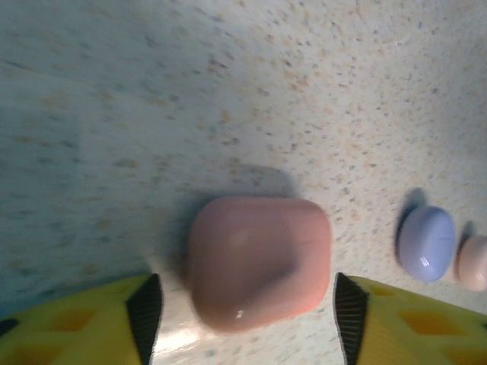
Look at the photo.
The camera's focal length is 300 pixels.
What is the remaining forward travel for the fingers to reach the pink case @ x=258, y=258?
6 millimetres
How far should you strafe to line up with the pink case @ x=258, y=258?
right 3 millimetres
